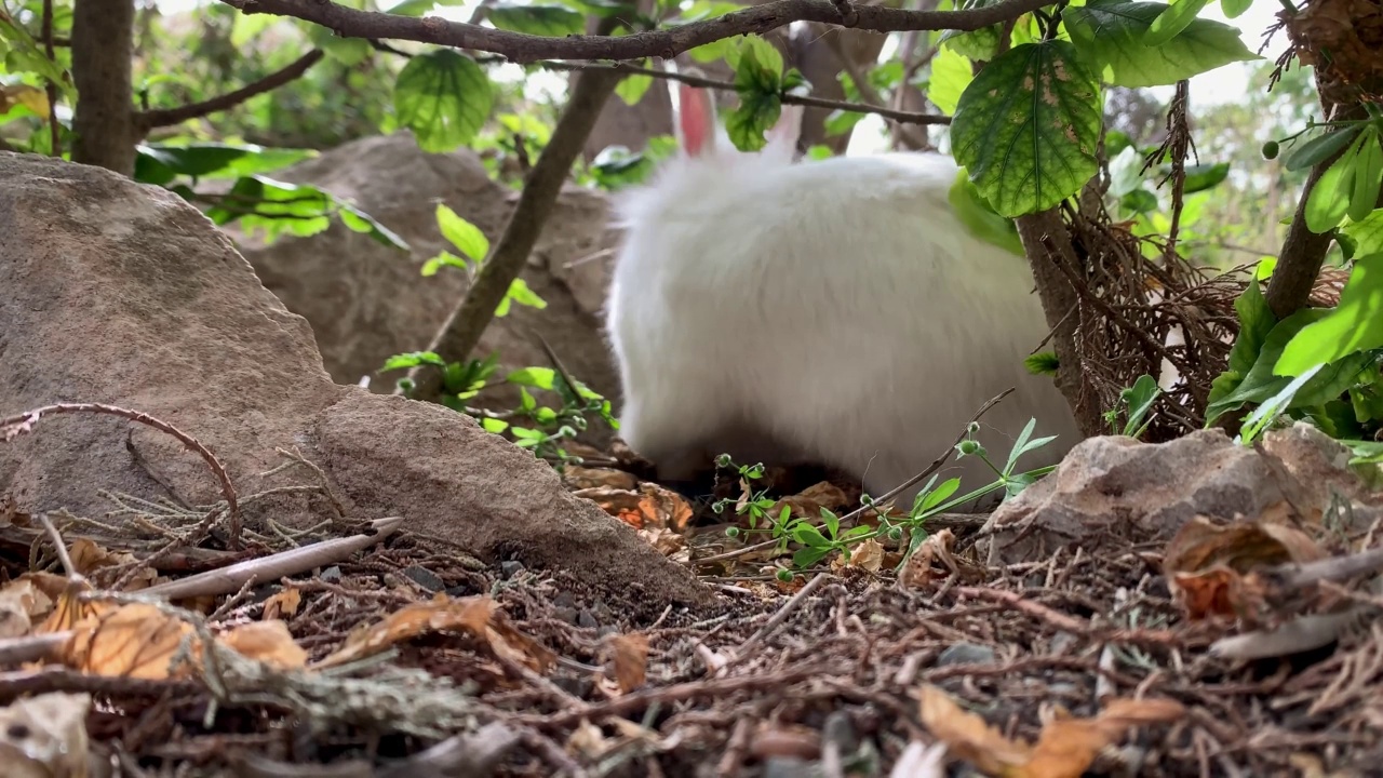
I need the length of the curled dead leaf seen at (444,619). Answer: 6.4 centimetres
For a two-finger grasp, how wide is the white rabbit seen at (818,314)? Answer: 15.6 centimetres
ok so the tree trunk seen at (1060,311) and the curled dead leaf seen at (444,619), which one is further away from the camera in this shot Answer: The tree trunk
